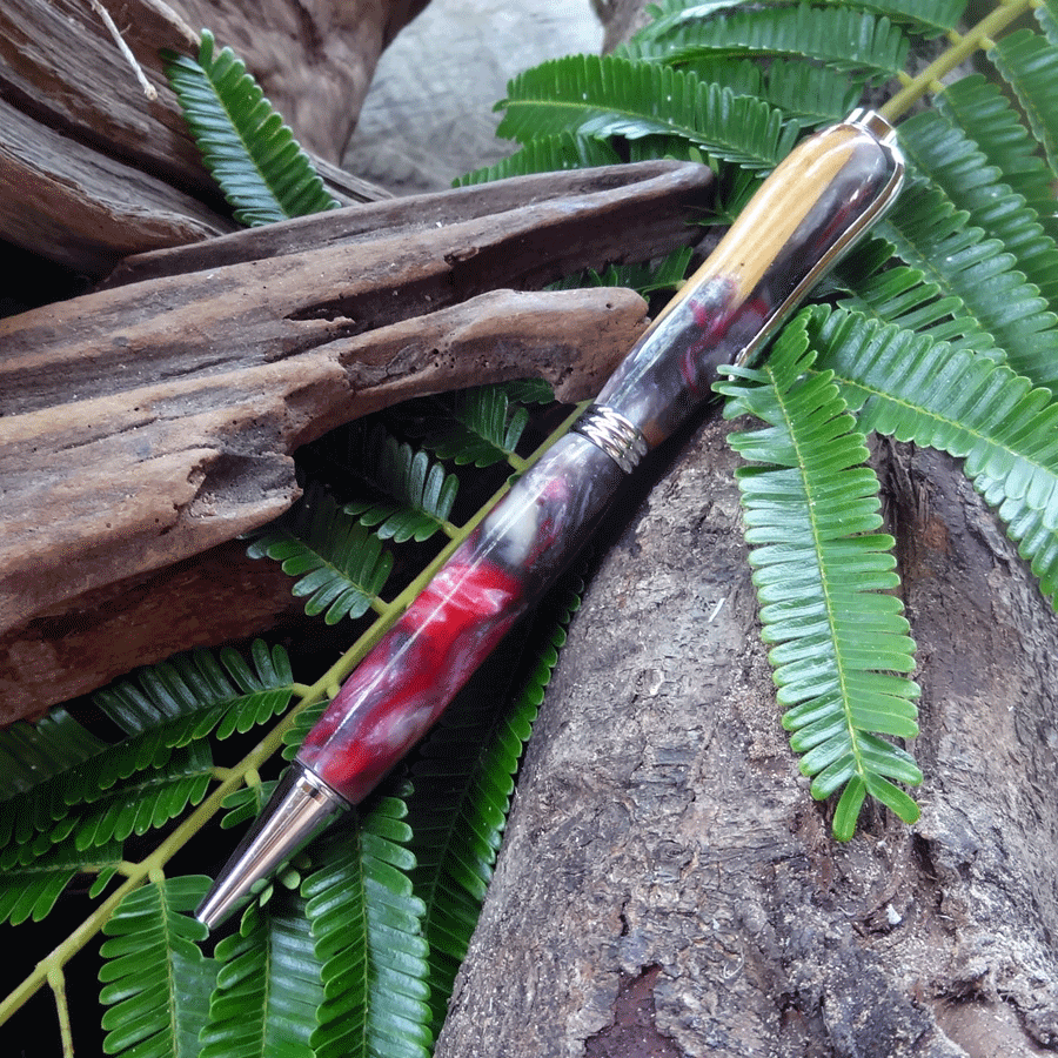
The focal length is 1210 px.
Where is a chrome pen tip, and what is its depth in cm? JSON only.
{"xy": [272, 841], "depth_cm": 14.6}
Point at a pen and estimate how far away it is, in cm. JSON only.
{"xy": [577, 487], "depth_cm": 15.6}
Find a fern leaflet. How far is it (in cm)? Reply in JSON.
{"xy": [827, 582], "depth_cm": 14.1}
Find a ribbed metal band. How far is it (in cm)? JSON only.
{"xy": [613, 435], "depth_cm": 16.1}
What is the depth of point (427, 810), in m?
0.157
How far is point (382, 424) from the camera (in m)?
0.177
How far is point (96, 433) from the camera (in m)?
0.150
